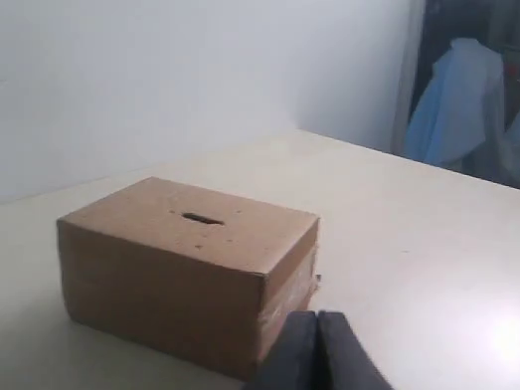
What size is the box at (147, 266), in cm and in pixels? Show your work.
Physical size ≈ 22.7 cm
Edges: (58, 246), (307, 303)
Apparent size = √((307 - 58)² + (303 - 246)²) = 255 px
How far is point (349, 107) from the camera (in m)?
1.266
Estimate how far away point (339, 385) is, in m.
0.083
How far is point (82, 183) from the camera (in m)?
0.731
